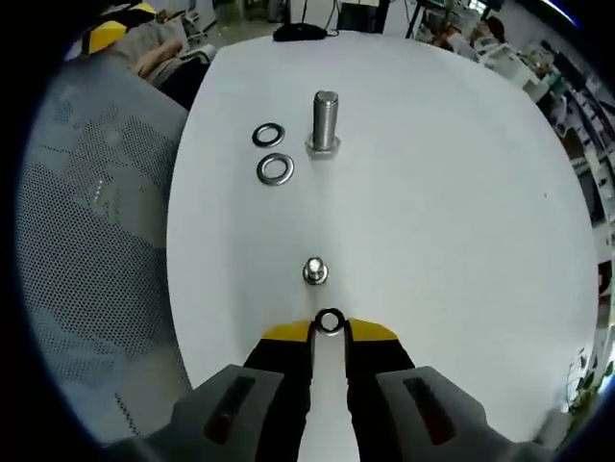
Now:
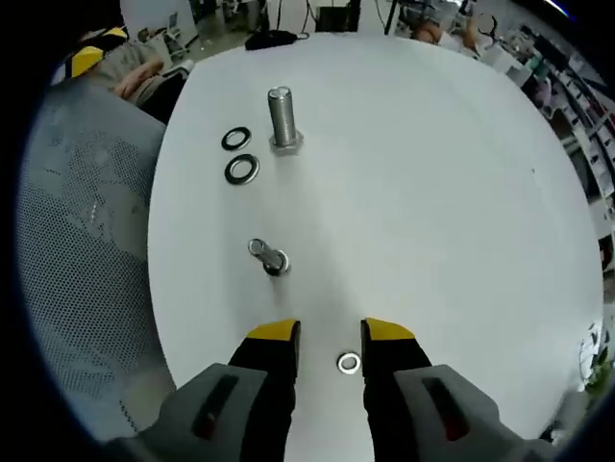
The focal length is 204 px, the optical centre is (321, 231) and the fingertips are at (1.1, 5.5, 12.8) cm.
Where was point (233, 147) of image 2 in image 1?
[265, 144]
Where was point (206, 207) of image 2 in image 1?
[234, 204]
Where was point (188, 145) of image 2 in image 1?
[214, 136]
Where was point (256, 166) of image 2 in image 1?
[290, 167]
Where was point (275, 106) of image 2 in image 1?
[320, 110]
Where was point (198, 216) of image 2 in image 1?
[225, 213]
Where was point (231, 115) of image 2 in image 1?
[261, 109]
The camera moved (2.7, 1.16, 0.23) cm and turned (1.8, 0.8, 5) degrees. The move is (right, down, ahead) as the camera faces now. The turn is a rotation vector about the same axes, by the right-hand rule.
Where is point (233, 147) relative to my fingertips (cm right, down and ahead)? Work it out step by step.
Match in image 1: (265, 144)
Lens distortion: too large to triangulate
Estimated depth ≈ 19.6 cm
Right of the camera ≈ -9.6 cm
Down from the camera ≈ -9.3 cm
Offset = (right, down, depth) − fingertips = (-9.6, -9.3, 19.6) − (1.1, 5.5, 12.8) = (-10.7, -14.8, 6.8) cm
Between the fingers? no
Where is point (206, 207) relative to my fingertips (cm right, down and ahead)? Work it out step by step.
Match in image 1: (234, 204)
Lens distortion: too large to triangulate
Estimated depth ≈ 17.6 cm
Right of the camera ≈ -11.3 cm
Down from the camera ≈ -2.4 cm
Offset = (right, down, depth) − fingertips = (-11.3, -2.4, 17.6) − (1.1, 5.5, 12.8) = (-12.4, -7.9, 4.8) cm
Between the fingers? no
